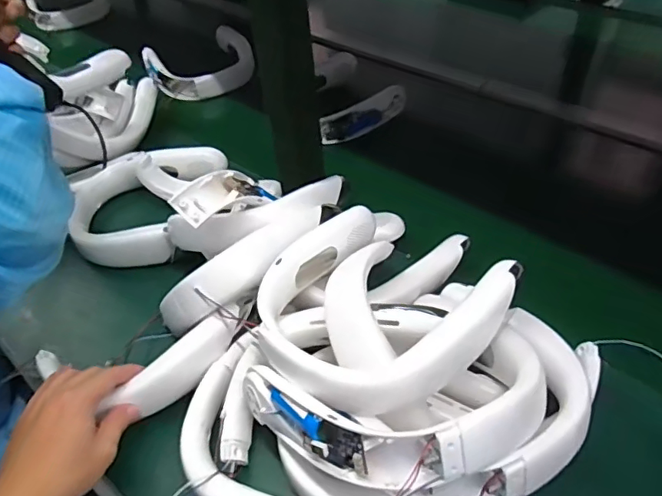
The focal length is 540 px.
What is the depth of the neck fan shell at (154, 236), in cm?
72.5
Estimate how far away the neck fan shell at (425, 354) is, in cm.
46.5
